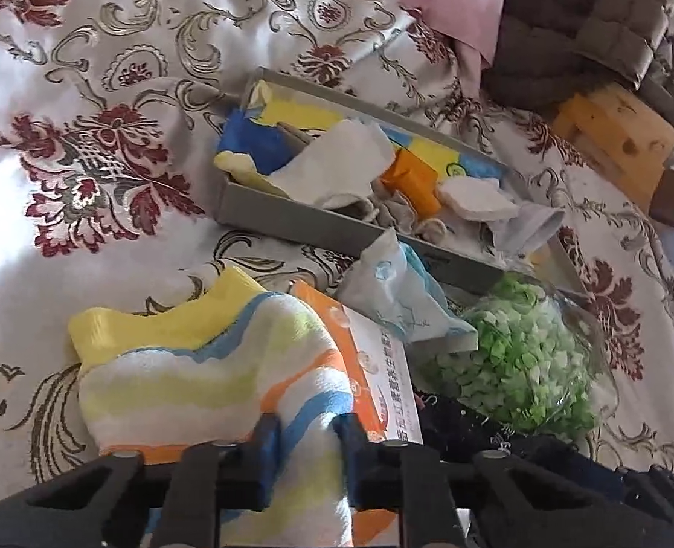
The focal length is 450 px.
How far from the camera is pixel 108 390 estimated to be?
0.509 ft

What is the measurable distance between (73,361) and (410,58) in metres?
0.618

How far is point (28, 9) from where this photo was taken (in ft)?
1.117

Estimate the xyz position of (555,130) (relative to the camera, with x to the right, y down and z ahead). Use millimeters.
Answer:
(418, -280, 762)

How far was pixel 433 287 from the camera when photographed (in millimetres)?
282

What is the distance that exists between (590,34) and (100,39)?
749 millimetres

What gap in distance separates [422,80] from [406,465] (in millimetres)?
642

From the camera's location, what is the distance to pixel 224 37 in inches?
18.18

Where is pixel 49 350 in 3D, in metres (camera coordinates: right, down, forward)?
(-0.131, 0.032, 0.174)

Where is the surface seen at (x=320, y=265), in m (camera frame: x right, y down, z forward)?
(-0.012, -0.006, 0.320)

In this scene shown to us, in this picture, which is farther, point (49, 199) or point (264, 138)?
point (264, 138)

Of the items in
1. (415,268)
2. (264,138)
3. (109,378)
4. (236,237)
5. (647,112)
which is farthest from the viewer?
(647,112)

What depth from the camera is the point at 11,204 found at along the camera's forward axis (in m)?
0.191

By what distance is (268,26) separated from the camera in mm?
505

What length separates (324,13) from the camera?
1.857ft

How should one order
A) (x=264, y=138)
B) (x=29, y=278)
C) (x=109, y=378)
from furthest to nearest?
(x=264, y=138), (x=29, y=278), (x=109, y=378)

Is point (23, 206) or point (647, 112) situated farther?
point (647, 112)

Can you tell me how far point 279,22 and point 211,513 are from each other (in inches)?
22.98

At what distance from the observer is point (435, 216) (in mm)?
393

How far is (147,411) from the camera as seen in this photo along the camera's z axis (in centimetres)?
15.6

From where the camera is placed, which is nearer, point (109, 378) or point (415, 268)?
point (109, 378)

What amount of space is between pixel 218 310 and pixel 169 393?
49 millimetres

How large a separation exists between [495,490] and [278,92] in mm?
490
